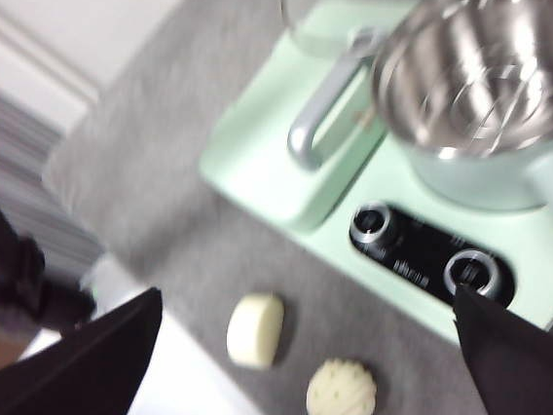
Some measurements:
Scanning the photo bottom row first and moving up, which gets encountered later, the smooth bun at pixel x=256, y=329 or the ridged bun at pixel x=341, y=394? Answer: the smooth bun
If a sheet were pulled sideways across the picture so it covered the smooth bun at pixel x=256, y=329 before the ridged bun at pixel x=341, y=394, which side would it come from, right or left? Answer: left
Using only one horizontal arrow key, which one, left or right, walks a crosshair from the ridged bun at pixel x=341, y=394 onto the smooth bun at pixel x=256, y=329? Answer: left
